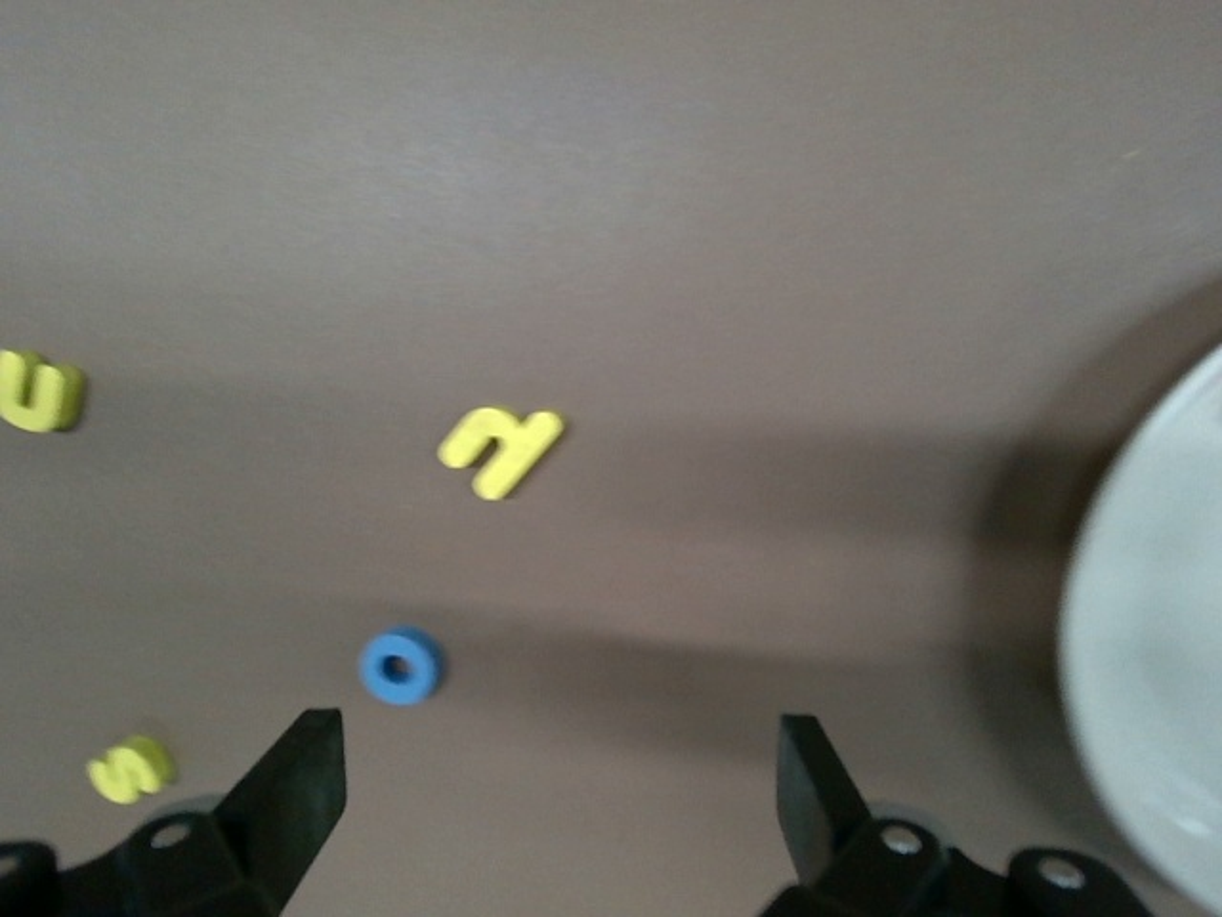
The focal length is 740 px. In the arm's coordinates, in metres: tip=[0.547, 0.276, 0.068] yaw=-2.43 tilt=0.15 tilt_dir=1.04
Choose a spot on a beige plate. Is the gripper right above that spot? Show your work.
Beige plate: pixel (1165, 669)
Where the gripper would land: (612, 610)
Offset right in the picture ≈ 0.159 m
Offset up in the picture ≈ -0.009 m
Picture right, in the arm's axes = (cos(yaw), sin(yaw)) = (cos(-2.43), sin(-2.43)) = (-0.757, -0.653)
Picture up, in the arm's axes = (-sin(yaw), cos(yaw)) = (0.653, -0.757)
Move = offset right × picture right + offset up × picture up = 0.159 × (-0.757, -0.653) + (-0.009) × (0.653, -0.757) = (-0.126, -0.097) m
New position = tip + move = (0.547, 0.276) + (-0.126, -0.097) = (0.421, 0.179) m
Distance to move = √((-0.126)² + (-0.097)²) = 0.159 m
Lined up (within 0.02 m)? 0.159 ≥ 0.02, so no
